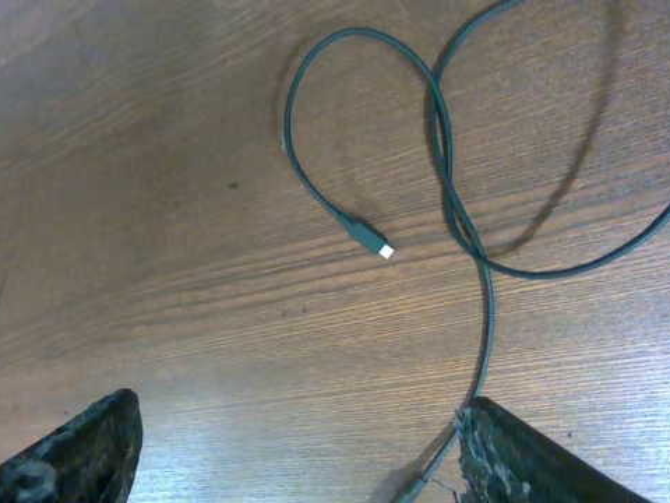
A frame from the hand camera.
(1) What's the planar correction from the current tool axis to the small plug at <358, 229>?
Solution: 3.2 centimeters right, 3.6 centimeters down
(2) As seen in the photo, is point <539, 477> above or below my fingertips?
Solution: below
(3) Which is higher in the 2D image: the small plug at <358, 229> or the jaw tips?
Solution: the small plug at <358, 229>
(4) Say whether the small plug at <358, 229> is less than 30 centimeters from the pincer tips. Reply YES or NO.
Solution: YES
